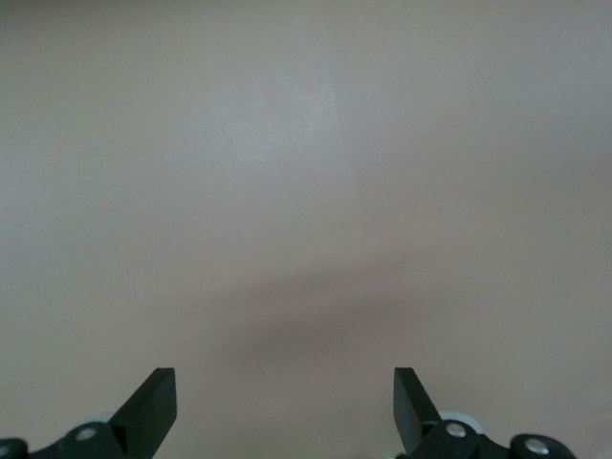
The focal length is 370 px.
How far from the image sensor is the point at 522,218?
0.572 m

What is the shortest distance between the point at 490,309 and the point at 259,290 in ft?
1.213

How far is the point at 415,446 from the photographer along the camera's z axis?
0.371 feet

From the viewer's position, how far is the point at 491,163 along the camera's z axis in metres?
0.562

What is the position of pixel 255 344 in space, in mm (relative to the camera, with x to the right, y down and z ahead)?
(-85, 178, 594)

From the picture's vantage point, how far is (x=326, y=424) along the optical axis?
617 mm

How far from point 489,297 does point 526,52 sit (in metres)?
0.374

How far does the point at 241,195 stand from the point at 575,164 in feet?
1.683

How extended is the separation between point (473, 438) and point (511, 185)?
1.808 feet

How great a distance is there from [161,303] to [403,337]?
0.388 meters

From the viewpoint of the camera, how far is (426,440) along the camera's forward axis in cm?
10.1

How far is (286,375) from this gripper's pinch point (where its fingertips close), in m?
0.472

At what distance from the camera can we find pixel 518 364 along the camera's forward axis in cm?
60.6

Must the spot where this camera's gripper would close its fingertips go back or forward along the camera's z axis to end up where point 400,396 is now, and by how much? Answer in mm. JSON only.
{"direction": "back", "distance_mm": 29}

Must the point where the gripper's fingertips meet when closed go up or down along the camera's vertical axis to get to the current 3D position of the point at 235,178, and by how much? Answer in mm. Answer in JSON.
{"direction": "up", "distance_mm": 146}

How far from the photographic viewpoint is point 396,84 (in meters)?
0.545

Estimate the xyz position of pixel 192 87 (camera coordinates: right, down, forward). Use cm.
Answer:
(-17.1, -21.5, 54.3)

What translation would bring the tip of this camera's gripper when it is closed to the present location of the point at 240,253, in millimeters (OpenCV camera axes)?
(-96, -31, 412)

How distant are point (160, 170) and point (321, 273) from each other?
29.2 cm

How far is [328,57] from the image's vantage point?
541 mm

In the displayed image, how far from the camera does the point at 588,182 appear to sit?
0.567 m

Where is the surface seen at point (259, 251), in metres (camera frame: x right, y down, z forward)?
(-0.077, 0.027, 0.576)
